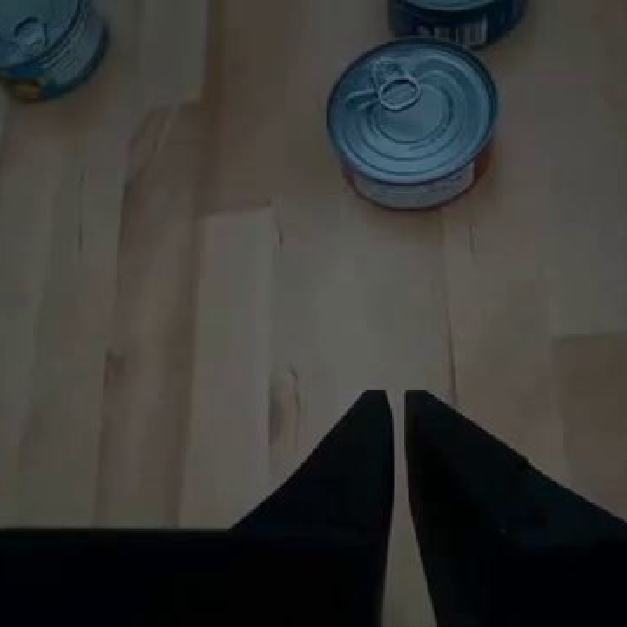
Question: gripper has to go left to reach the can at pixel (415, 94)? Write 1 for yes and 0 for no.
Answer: 0

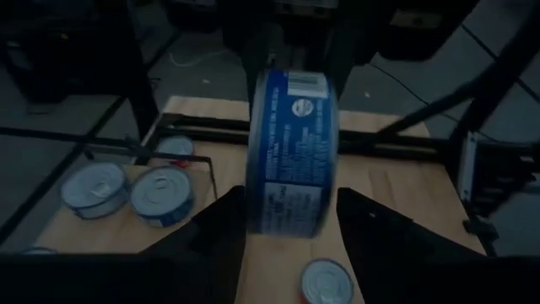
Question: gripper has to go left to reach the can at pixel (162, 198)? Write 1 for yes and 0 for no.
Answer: 1

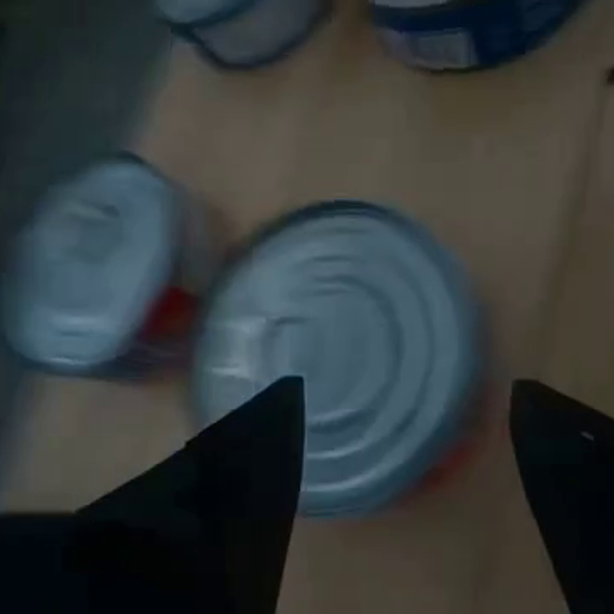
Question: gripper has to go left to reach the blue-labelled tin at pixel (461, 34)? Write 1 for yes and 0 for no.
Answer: 0

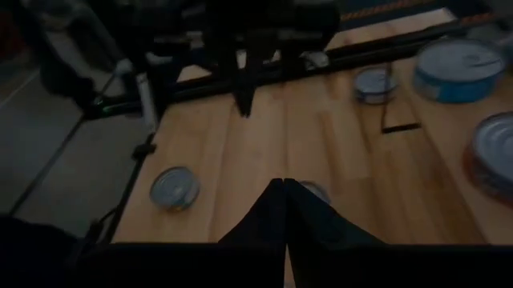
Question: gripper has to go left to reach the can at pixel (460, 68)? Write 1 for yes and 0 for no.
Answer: 0

